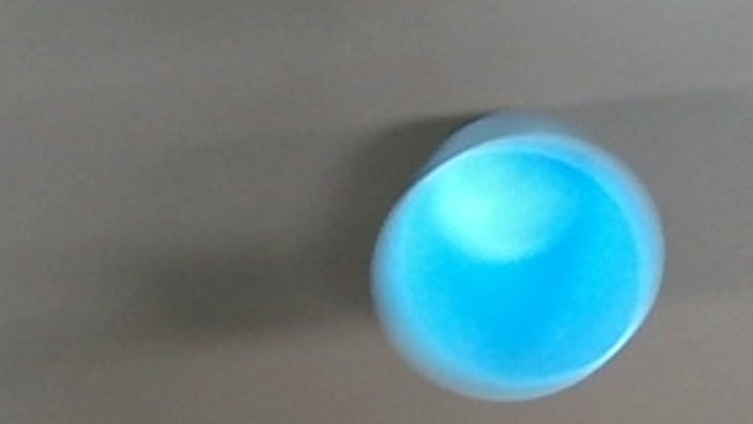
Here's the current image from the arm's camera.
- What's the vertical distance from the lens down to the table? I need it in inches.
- It's 14.5 inches up.
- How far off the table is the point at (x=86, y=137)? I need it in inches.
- It's 0.0 inches up.
